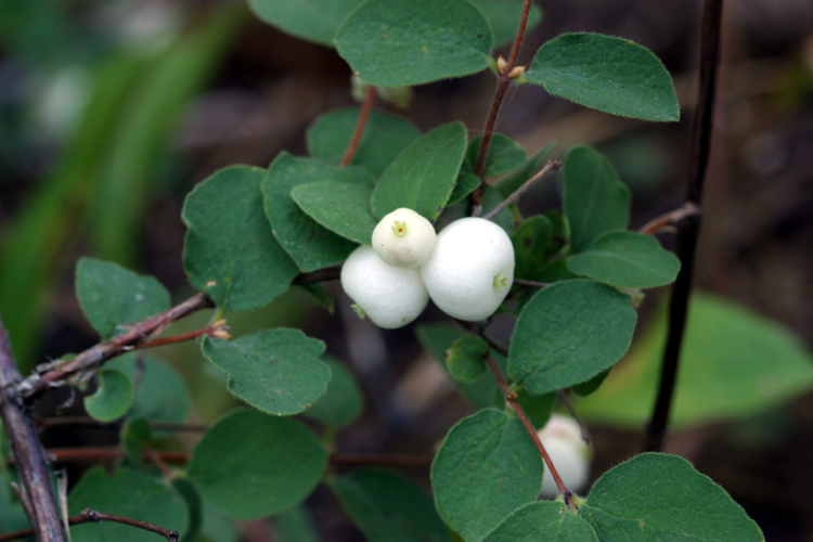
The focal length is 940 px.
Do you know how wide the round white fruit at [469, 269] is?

about 0.011 metres

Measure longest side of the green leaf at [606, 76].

about 0.017 metres

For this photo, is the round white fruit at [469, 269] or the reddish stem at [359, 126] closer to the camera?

the round white fruit

